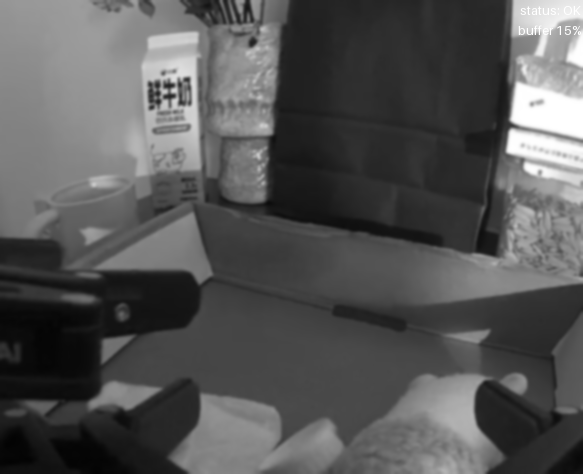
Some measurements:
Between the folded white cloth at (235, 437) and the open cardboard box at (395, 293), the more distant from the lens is the open cardboard box.
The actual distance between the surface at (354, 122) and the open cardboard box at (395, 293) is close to 23.1 centimetres.
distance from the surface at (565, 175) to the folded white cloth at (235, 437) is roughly 35.0 centimetres
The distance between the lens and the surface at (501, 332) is 27.9 centimetres.
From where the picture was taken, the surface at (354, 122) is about 46.2 centimetres away.
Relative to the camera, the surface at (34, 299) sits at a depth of 7.8 centimetres.
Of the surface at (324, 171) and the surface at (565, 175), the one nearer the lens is the surface at (565, 175).
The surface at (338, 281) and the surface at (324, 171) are 20.6 centimetres apart.
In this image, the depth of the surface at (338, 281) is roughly 32.3 centimetres.
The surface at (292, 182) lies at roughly 52.4 centimetres from the camera.
